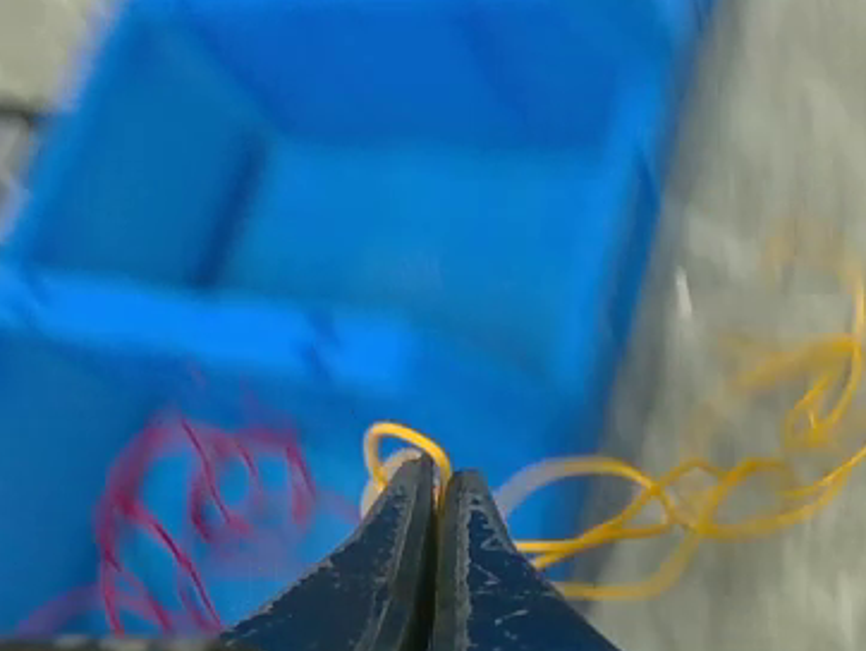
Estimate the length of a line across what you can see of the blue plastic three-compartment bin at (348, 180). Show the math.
Real span: about 25.1 cm
Opposite edges: (57, 118), (620, 353)
Apparent span = sqrt((620 - 57)^2 + (353 - 118)^2) = 610 px
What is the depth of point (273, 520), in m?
0.404
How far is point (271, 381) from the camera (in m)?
0.318
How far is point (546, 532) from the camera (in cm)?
31.8
